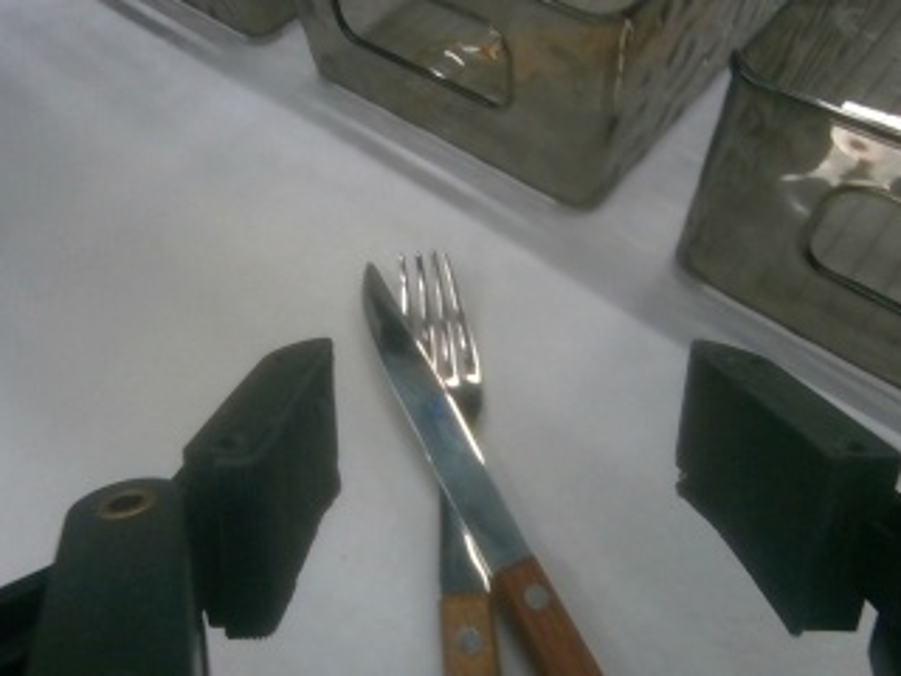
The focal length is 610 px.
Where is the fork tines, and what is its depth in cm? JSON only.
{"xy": [437, 305], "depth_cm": 20.9}
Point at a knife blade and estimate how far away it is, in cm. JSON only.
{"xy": [435, 409], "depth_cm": 18.5}
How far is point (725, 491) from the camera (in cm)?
8.8
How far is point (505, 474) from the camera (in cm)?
18.0
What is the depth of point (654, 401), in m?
0.186
